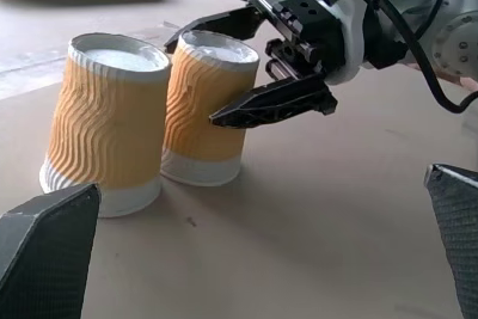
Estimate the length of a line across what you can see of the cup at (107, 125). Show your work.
True span ≈ 5.9 cm
Endpoints: (55, 113), (163, 138)
Apparent span = √((163 - 55)² + (138 - 113)²) = 111 px
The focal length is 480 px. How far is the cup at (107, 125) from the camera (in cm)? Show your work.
Depth = focal length × true span / apparent span = 480 × 5.9 / 111 = 25.5 cm
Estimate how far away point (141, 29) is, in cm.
54.5
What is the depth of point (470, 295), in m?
0.08
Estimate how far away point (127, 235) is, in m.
0.25
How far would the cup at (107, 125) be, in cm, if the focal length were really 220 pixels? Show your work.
Depth = focal length × true span / apparent span = 220 × 5.9 / 111 = 11.7 cm
